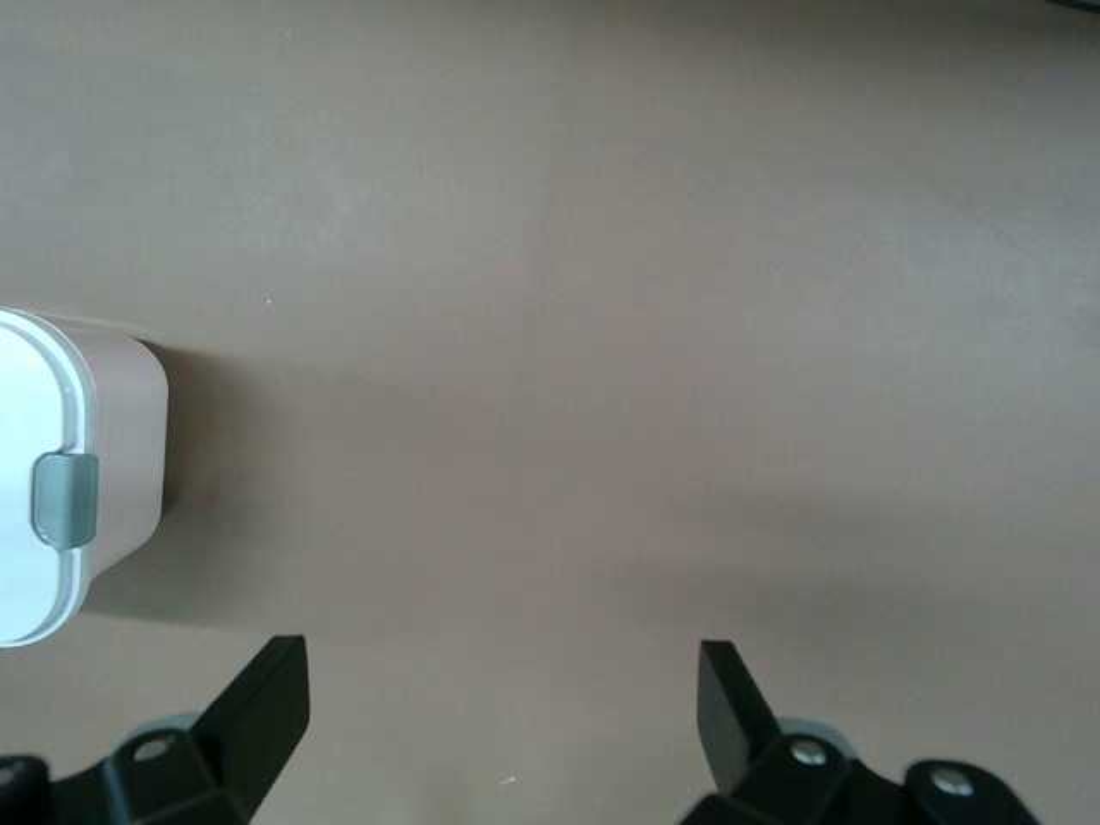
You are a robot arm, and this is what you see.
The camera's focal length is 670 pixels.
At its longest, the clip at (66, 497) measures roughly 6.8 cm.
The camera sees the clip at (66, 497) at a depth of 44.1 cm.
